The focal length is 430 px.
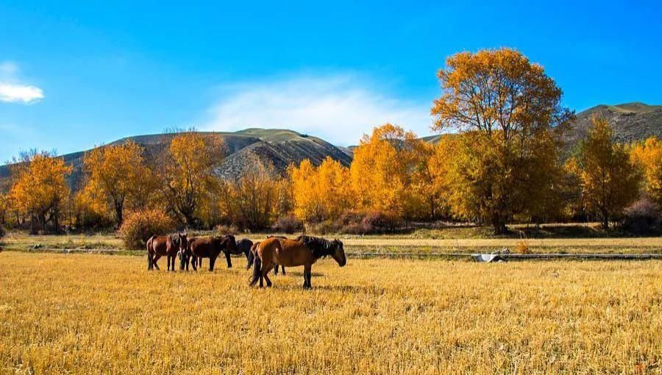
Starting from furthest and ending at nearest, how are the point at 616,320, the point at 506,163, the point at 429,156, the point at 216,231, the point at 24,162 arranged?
the point at 24,162
the point at 429,156
the point at 216,231
the point at 506,163
the point at 616,320

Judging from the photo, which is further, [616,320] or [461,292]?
[461,292]

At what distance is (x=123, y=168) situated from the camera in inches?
2451

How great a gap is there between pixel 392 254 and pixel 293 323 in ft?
53.1

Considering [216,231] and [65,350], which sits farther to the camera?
[216,231]

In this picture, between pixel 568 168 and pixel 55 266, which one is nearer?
pixel 55 266

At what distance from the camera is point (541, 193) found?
37.3 m

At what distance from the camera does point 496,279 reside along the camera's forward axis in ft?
46.8

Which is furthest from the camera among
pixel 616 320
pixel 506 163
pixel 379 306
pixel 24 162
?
pixel 24 162

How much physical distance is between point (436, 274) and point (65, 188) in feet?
225

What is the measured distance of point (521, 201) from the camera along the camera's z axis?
37438 mm

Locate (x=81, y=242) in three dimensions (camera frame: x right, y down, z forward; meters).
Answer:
(-21.28, 4.67, 36.84)

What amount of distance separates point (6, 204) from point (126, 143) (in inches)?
948

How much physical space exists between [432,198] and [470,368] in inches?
2049

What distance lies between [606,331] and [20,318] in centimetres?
1170

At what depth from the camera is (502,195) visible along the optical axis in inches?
1489

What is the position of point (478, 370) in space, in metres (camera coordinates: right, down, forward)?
(2.00, 2.49, 5.87)

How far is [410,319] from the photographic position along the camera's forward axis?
8.88 m

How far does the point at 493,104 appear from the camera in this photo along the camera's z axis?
38.2 meters

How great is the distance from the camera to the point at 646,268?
1628 cm

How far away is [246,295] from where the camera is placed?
38.7ft

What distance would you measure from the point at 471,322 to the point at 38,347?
25.5 ft

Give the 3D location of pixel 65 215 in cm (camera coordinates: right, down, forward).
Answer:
(-4739, 505, 7706)
